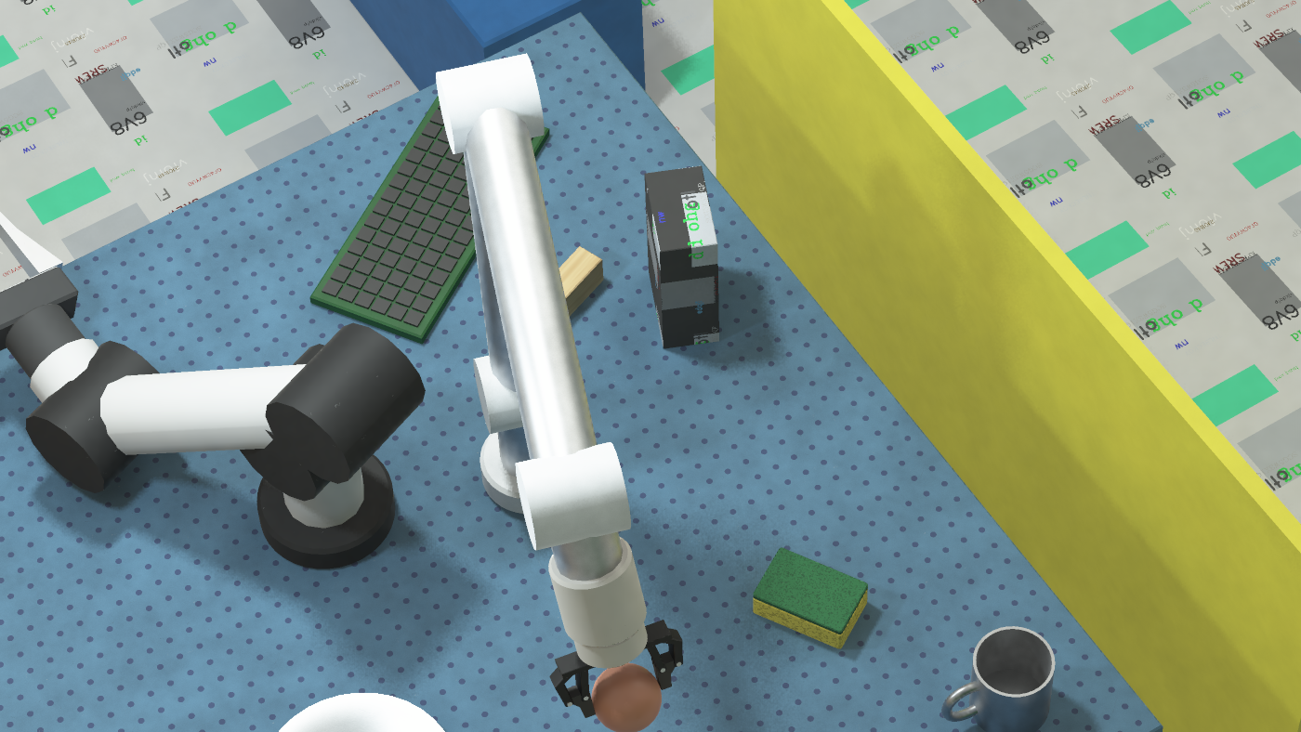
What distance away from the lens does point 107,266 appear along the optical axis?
12.727 feet

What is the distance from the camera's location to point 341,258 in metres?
3.860

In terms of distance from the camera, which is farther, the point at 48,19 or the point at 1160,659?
the point at 48,19

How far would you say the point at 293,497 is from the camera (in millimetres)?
3570

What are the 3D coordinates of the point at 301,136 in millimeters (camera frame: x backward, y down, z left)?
(-4922, -305, 463)

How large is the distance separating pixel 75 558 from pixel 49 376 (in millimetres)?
183

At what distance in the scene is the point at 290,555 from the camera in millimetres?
3647

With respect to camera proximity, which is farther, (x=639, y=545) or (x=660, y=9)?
(x=660, y=9)

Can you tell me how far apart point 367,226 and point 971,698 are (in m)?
0.838

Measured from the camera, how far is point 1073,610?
4.099m

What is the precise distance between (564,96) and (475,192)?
763 millimetres

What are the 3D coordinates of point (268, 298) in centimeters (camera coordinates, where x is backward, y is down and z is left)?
(-385.0, -7.0, 39.7)

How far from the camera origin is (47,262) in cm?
375.0

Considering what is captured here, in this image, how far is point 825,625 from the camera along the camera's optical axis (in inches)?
140.41

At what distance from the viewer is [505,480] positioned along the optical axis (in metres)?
3.670

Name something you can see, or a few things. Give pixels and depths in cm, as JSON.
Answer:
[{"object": "box", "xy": [682, 256], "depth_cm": 367.6}, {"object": "keyboard", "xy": [408, 240], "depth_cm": 386.8}]

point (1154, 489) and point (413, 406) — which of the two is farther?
point (1154, 489)

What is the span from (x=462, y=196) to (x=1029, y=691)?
0.823 m
